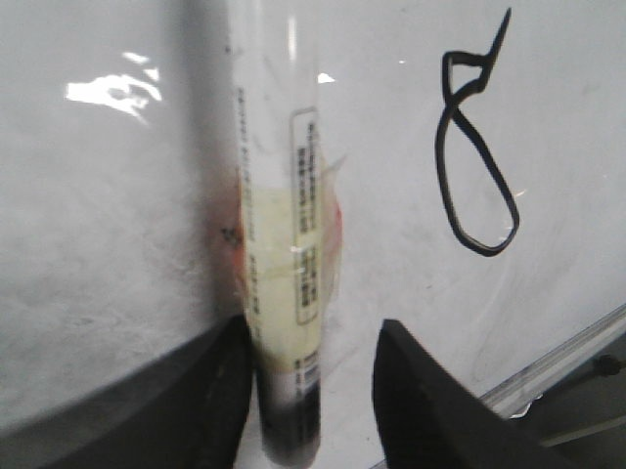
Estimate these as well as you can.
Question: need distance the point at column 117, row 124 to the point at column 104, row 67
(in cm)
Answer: Just about 1.0 cm.

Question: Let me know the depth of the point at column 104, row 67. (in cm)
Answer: That's 8.8 cm.

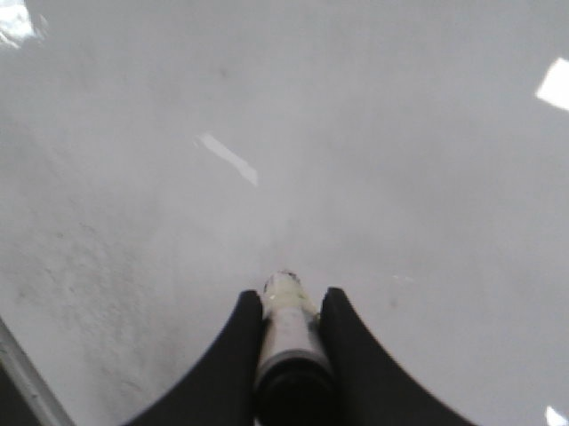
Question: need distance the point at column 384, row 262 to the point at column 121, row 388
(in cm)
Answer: Just about 18.6 cm.

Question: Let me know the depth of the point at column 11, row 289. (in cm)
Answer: That's 32.5 cm.

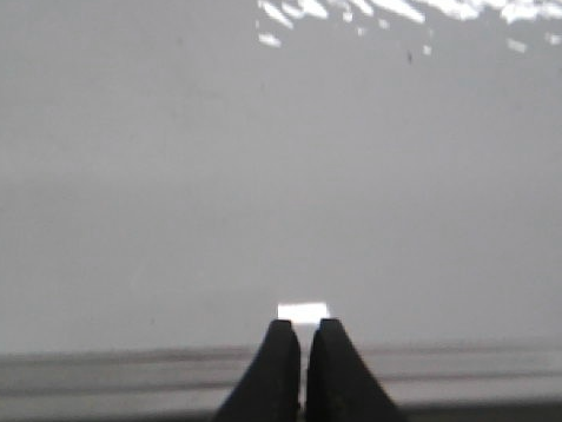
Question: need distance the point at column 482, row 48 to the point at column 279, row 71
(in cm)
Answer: Just about 7.2 cm.

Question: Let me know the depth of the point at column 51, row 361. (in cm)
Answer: That's 17.1 cm.

